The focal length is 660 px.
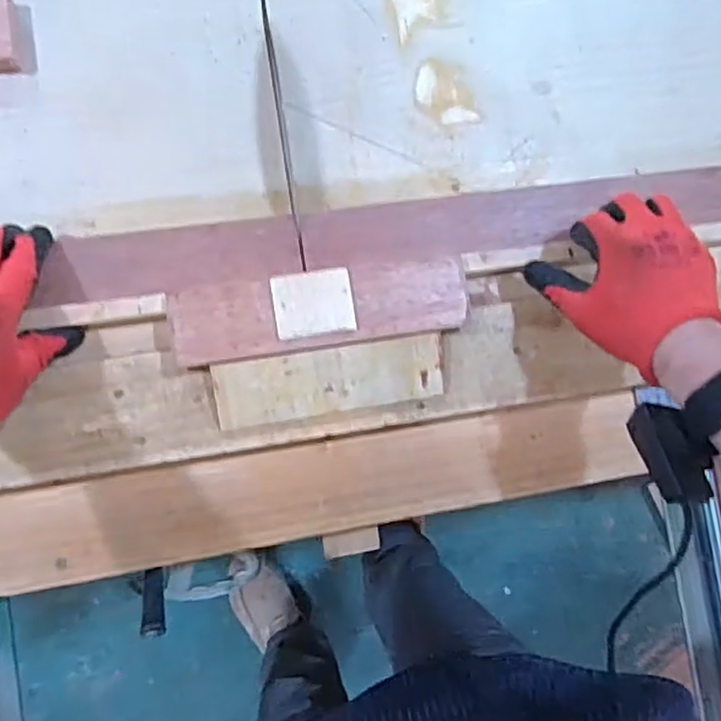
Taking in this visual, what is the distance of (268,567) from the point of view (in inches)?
50.51

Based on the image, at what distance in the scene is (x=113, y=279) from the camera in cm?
53.1

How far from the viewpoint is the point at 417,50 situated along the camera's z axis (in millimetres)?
585

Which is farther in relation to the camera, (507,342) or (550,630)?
(550,630)

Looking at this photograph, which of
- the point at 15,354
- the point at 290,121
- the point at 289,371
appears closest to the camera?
the point at 15,354

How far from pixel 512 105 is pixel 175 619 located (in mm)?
1130

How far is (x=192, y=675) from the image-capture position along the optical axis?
4.272 ft

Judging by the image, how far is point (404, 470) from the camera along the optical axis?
0.572 m

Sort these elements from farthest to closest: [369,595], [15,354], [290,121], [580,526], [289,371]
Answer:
[580,526]
[369,595]
[290,121]
[289,371]
[15,354]

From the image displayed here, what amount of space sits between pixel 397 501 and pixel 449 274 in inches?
7.97

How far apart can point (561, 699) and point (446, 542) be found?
0.800 meters

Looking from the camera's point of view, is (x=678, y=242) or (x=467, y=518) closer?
(x=678, y=242)

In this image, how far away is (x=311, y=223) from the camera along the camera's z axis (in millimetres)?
541

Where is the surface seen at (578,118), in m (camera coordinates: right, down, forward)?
(0.201, -0.223, 0.599)

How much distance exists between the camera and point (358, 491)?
0.568 m

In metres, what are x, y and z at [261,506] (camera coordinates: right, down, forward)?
(-0.080, 0.119, 0.548)

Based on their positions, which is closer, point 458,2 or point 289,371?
point 289,371

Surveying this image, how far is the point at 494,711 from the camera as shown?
22.90 inches

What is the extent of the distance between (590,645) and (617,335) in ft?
3.831

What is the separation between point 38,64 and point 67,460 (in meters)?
0.322

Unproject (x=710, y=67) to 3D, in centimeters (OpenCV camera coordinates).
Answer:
(33.5, -28.0, 61.6)

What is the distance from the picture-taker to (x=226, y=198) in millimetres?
561
